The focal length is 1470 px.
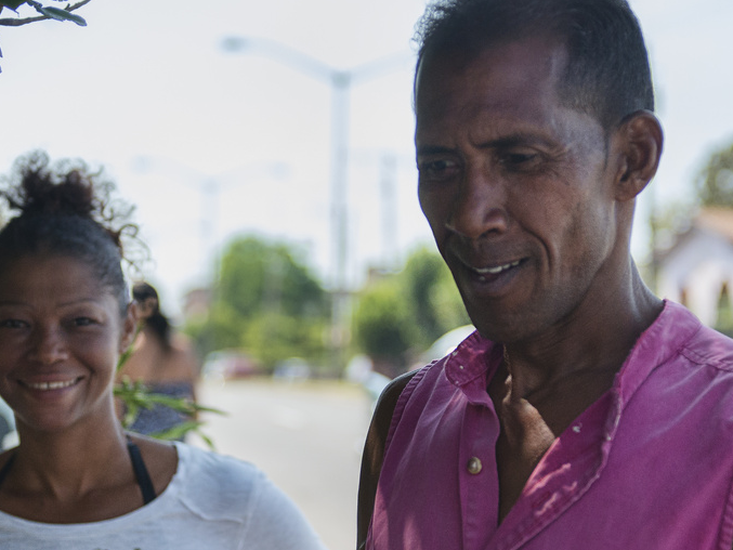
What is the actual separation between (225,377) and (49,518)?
6914 cm

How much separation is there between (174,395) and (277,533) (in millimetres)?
1365

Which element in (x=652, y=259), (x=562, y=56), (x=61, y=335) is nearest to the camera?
(x=562, y=56)

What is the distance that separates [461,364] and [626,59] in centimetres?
40

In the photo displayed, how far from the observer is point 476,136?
1601 mm

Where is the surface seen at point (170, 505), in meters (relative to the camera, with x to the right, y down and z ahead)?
(-0.31, 0.37, 2.34)

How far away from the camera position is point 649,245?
157 feet

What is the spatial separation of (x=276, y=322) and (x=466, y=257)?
77.2 meters

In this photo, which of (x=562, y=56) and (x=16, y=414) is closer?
(x=562, y=56)

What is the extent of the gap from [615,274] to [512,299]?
0.12 meters

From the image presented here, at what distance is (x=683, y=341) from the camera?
5.12 feet

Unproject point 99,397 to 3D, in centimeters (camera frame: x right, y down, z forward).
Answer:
(-44, 20, 243)

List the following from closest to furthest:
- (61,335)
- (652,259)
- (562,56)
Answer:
(562,56) < (61,335) < (652,259)

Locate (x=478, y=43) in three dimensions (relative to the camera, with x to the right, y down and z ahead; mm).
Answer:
(121, -249, 1609)

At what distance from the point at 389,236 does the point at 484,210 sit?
51.7 m

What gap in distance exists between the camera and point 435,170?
163 cm

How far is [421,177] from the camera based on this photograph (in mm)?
1654

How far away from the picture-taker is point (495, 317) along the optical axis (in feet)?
5.34

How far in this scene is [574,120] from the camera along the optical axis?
1.58m

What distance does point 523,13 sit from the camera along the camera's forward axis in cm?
160

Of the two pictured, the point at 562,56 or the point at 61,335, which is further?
the point at 61,335

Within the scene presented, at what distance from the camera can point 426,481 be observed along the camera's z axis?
5.52 feet

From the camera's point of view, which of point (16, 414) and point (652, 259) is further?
point (652, 259)
